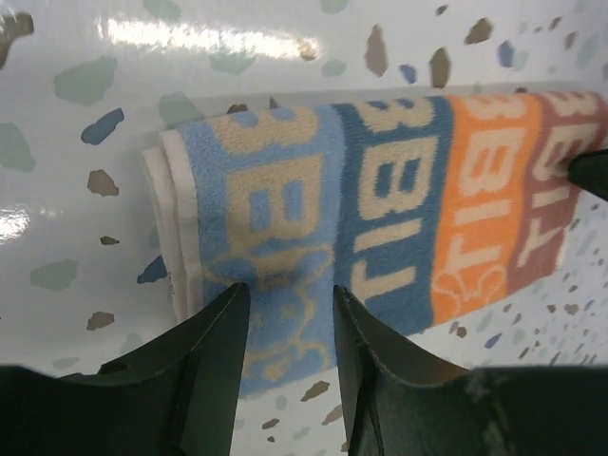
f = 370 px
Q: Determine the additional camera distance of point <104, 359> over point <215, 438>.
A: approximately 6.1 cm
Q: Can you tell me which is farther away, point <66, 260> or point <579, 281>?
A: point <579, 281>
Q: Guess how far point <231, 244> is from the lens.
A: approximately 14.0 cm
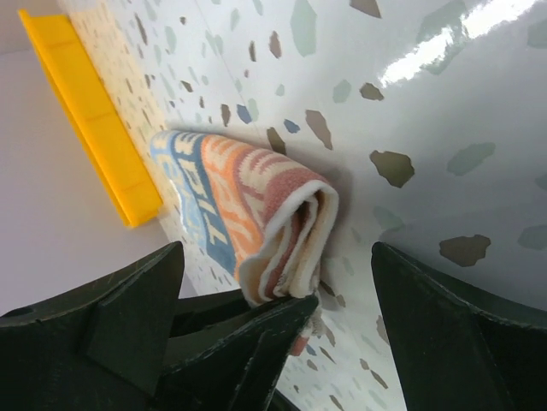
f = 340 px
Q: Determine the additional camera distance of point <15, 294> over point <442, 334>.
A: approximately 57.6 cm
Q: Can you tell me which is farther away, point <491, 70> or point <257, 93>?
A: point <257, 93>
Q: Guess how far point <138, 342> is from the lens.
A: approximately 10.2 cm
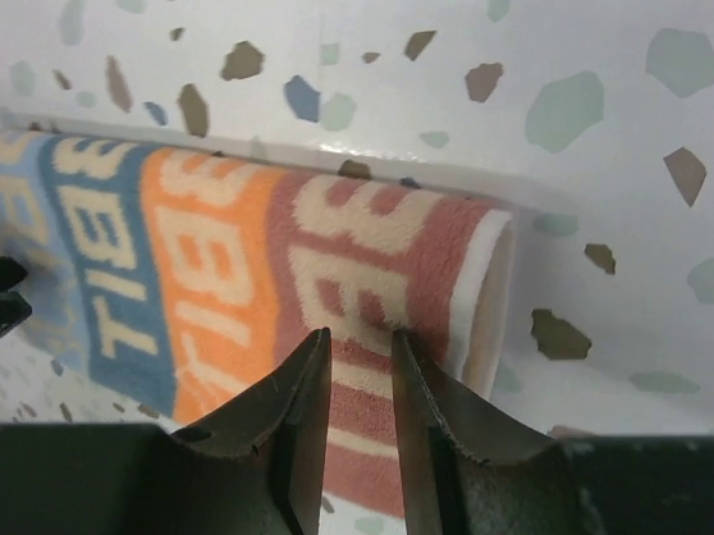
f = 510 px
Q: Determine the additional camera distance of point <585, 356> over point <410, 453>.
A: approximately 4.8 cm
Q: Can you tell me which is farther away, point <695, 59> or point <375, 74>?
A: point <375, 74>
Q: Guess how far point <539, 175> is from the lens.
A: approximately 13.4 cm
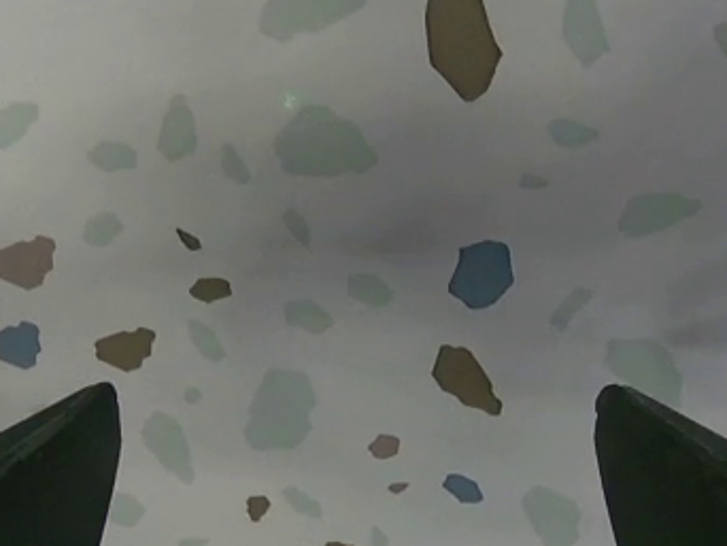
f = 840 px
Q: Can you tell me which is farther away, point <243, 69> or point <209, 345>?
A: point <209, 345>
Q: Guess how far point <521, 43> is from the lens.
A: approximately 14.3 cm
